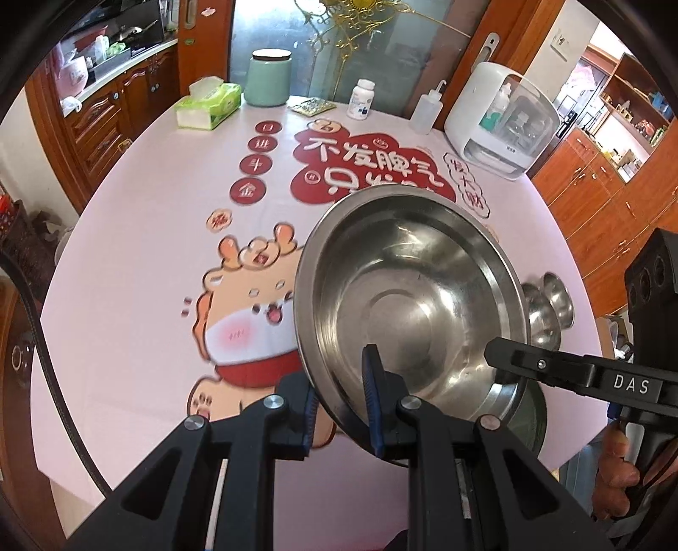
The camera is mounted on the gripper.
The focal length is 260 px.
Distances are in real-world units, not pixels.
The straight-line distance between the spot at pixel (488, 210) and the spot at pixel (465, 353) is 45.6cm.
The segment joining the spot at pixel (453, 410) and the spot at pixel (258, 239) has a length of 28.8cm.
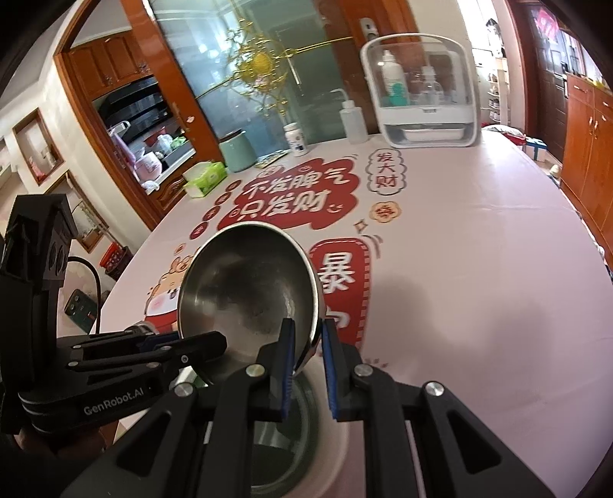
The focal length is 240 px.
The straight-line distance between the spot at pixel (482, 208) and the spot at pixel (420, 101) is 30.2cm.
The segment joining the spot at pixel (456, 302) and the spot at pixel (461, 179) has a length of 28.0cm.
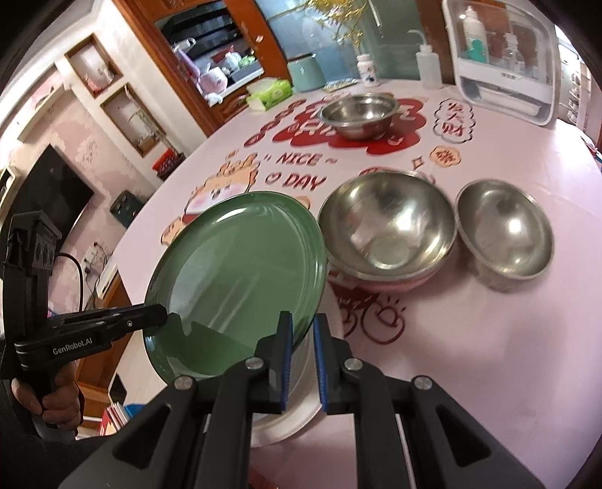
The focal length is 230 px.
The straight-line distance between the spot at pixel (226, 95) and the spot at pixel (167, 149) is 61.1cm.
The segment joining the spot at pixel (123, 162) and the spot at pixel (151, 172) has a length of 27.5cm.
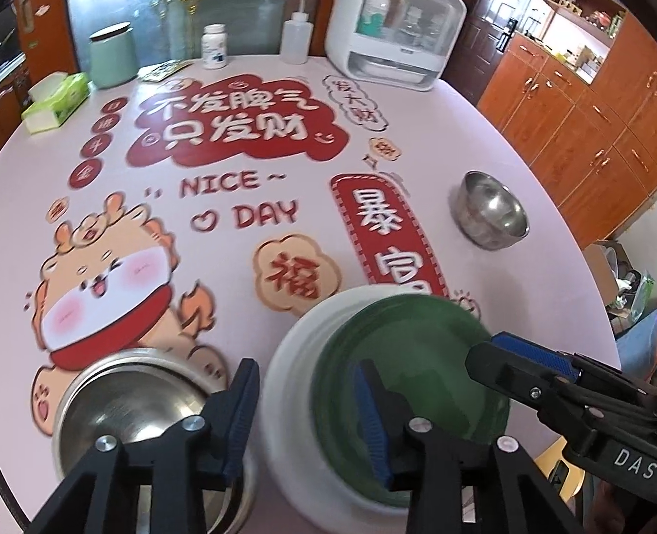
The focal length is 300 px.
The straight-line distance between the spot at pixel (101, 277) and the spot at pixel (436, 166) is 48.0cm.
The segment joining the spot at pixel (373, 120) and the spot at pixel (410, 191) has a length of 17.6cm.
